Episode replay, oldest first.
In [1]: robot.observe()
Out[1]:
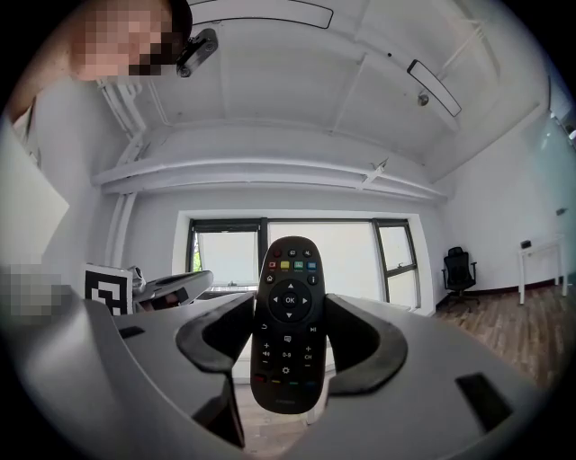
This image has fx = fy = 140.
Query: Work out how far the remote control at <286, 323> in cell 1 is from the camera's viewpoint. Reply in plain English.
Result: That's 0.3 feet.
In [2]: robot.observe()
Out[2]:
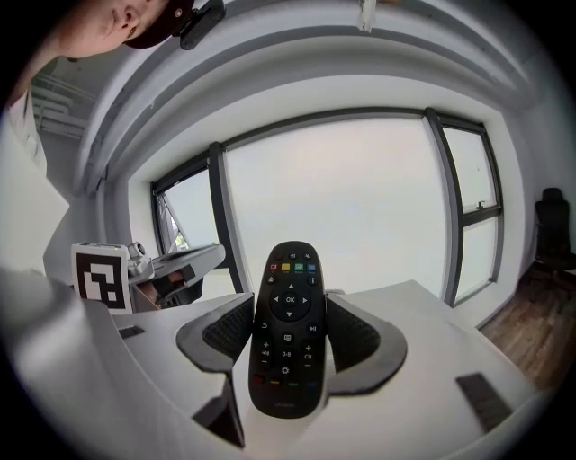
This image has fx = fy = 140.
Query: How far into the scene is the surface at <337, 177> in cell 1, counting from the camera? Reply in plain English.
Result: Roughly 4.2 feet from the viewpoint.
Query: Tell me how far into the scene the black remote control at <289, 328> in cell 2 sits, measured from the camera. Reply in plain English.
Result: The depth is 0.3 feet.
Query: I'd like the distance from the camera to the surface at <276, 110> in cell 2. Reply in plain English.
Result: Roughly 2.1 feet.
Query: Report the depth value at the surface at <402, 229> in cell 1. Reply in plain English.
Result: Approximately 6.7 feet.
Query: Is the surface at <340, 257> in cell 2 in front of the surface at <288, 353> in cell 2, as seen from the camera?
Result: Nope.
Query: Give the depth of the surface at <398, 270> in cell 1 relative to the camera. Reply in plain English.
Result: The depth is 5.9 feet.
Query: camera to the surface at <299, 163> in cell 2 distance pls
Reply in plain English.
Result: The surface at <299, 163> in cell 2 sits about 2.7 feet away.
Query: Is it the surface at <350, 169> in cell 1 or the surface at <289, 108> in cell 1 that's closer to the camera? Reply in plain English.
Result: Looks like the surface at <350, 169> in cell 1.
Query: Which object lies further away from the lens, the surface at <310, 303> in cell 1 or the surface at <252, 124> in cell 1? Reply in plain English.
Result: Probably the surface at <252, 124> in cell 1.
